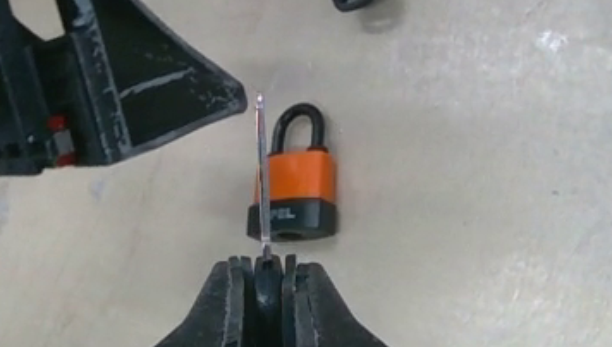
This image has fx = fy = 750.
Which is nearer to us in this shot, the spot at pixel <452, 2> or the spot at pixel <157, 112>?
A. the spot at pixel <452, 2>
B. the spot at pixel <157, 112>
B. the spot at pixel <157, 112>

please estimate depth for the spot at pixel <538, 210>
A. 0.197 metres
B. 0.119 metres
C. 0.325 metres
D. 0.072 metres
C. 0.325 metres

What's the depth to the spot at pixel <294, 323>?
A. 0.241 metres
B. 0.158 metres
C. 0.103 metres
C. 0.103 metres

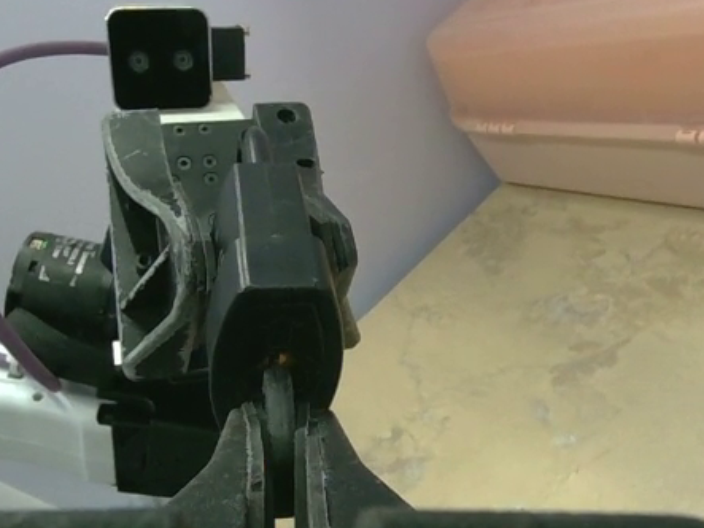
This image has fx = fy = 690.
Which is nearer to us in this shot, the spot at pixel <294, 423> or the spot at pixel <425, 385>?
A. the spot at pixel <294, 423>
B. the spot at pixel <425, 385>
A. the spot at pixel <294, 423>

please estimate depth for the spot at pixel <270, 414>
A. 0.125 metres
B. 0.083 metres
A. 0.125 metres

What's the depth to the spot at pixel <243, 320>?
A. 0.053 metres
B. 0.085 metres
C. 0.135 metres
C. 0.135 metres

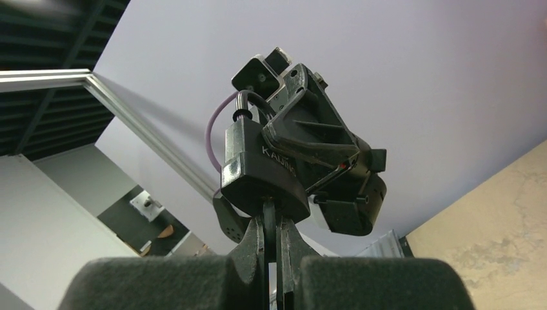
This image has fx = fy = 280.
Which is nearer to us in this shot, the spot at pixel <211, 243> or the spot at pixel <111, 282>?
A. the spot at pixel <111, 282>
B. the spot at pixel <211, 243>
A. the spot at pixel <111, 282>

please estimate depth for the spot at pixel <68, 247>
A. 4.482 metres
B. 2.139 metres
B. 2.139 metres

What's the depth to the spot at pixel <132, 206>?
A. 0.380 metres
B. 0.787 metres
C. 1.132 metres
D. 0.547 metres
C. 1.132 metres

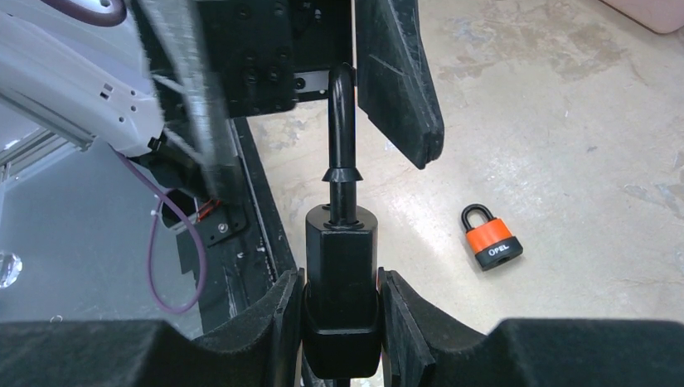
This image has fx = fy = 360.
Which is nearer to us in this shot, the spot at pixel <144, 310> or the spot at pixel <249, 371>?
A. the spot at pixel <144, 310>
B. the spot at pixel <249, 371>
B. the spot at pixel <249, 371>

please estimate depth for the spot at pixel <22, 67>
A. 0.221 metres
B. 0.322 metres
B. 0.322 metres

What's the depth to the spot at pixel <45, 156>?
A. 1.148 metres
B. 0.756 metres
B. 0.756 metres

